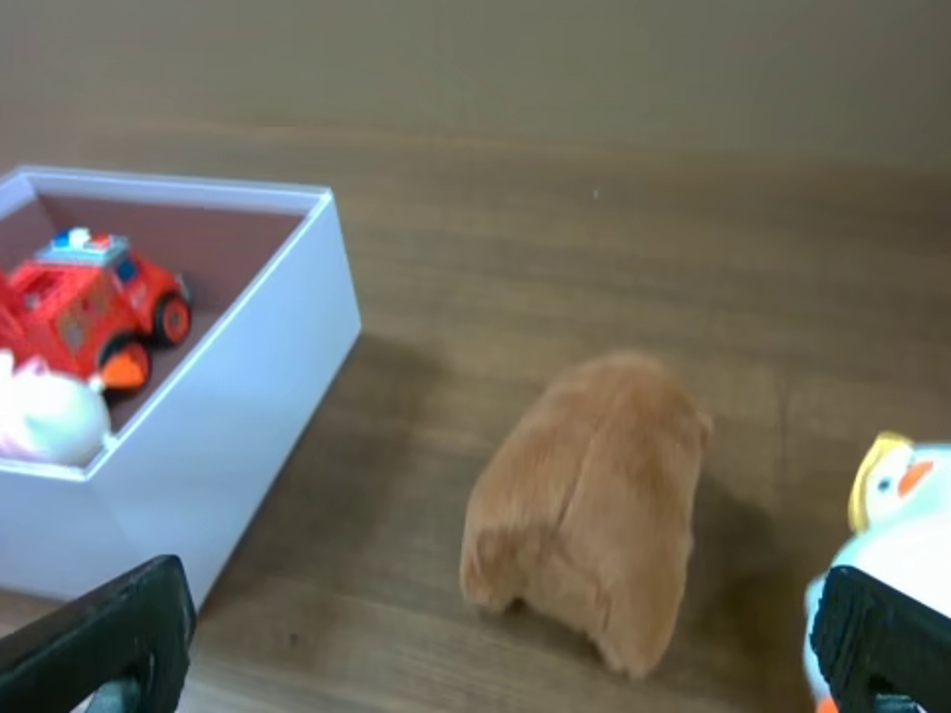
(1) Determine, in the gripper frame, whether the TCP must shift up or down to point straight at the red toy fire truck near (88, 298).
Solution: Move down.
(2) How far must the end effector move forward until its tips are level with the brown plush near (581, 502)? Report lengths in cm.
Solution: 9.1 centimeters from the fingertips.
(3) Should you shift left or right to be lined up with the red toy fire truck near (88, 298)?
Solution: Left.
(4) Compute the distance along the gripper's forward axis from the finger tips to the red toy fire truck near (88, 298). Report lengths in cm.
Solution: 22.5 centimeters from the fingertips.
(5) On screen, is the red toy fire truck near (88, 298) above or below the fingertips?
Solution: In the image, the red toy fire truck near (88, 298) is above the fingertips.
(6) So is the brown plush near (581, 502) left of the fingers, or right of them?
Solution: That's right.
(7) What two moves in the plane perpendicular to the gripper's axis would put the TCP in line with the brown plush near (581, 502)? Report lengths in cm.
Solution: The gripper should go 2.0 centimeters right and 5.4 centimeters down.
